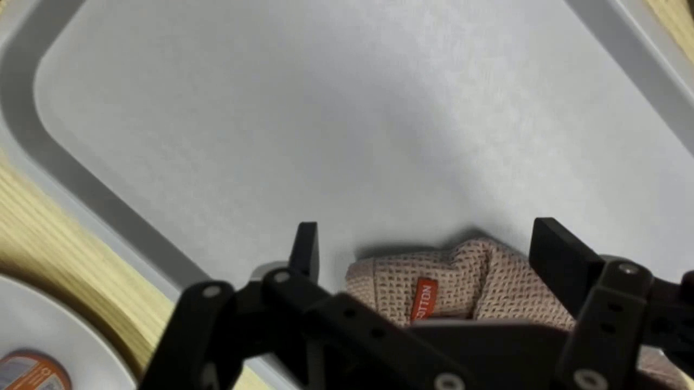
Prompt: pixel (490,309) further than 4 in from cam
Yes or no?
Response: Yes

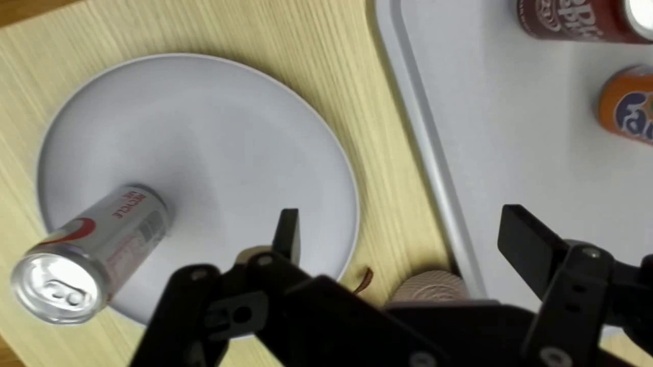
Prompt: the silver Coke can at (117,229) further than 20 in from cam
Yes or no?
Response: No

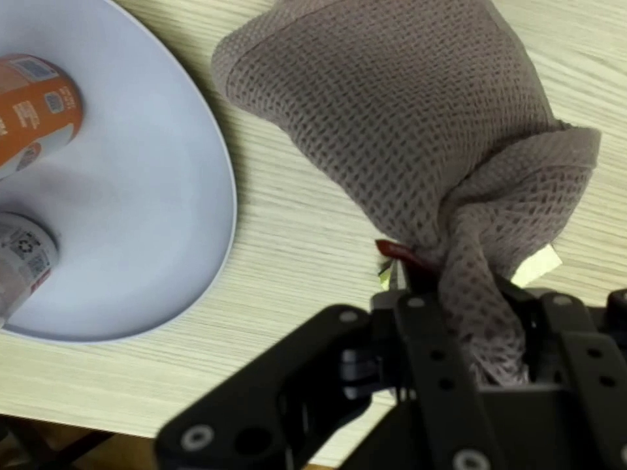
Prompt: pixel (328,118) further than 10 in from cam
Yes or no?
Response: No

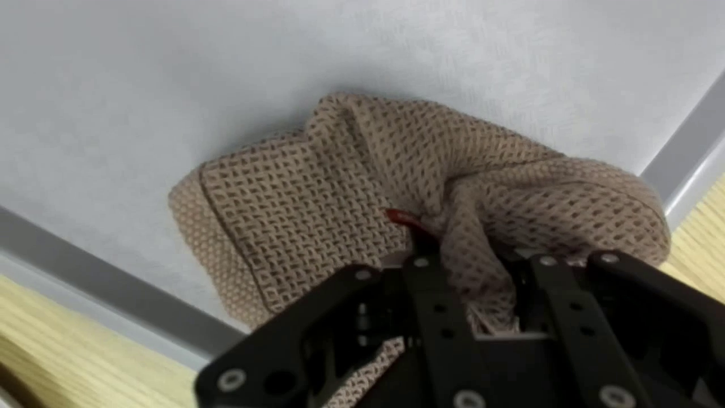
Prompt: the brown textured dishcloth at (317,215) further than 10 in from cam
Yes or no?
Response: No

